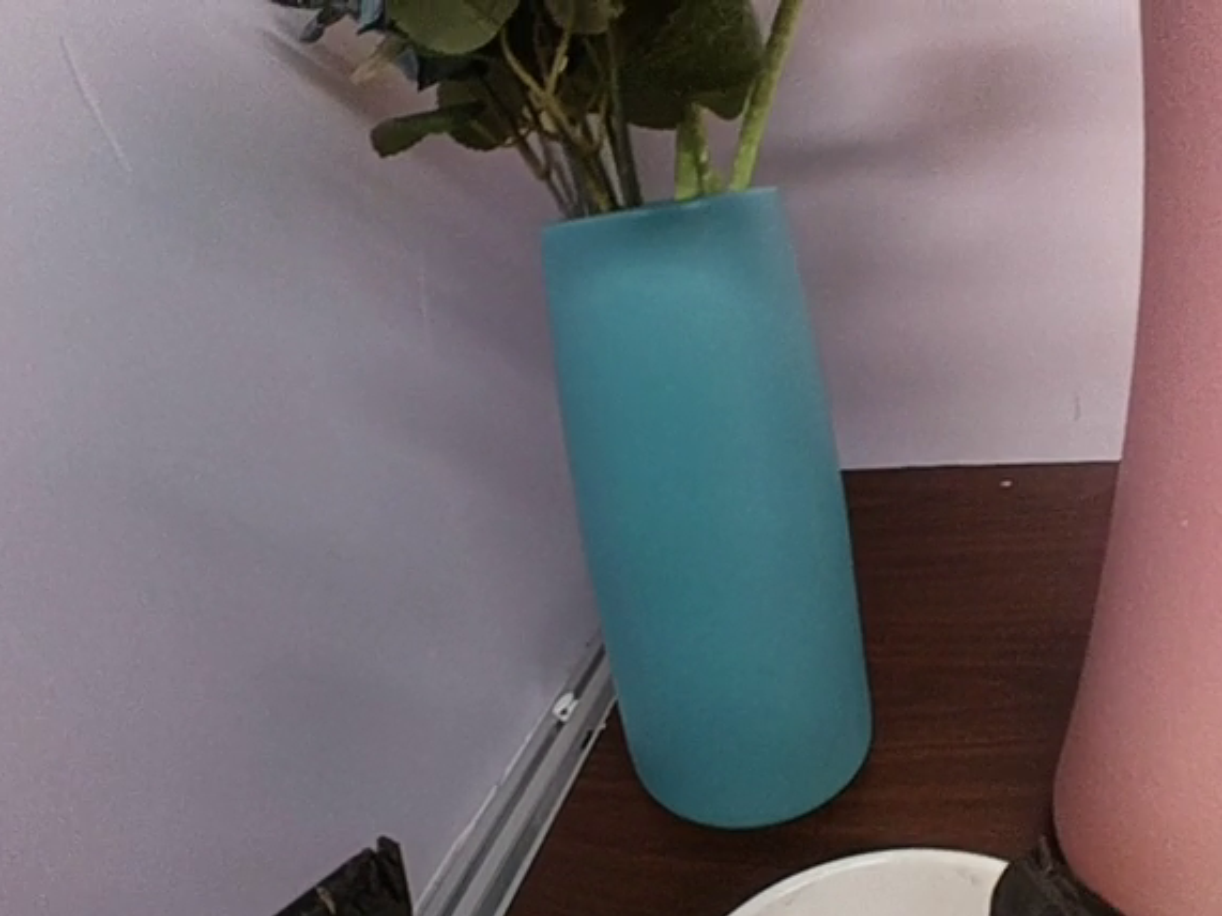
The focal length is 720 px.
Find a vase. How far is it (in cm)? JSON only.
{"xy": [705, 465], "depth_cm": 19.1}
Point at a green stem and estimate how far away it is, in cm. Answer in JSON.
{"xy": [771, 73], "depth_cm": 18.9}
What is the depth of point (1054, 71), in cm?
35.5
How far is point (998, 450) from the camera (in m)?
0.48
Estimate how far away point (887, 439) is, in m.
0.51
